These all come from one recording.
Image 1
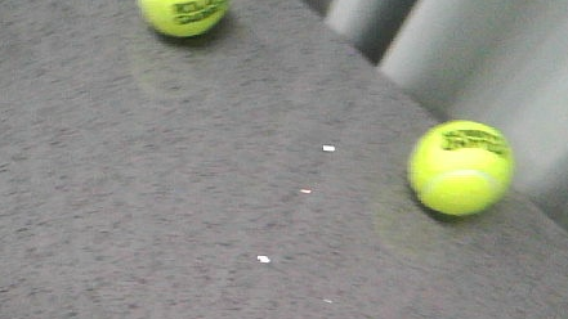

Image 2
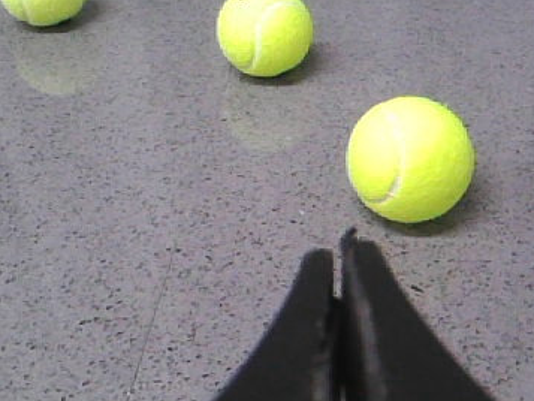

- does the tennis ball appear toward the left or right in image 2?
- Right.
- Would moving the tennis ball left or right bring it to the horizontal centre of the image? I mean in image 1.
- Left.
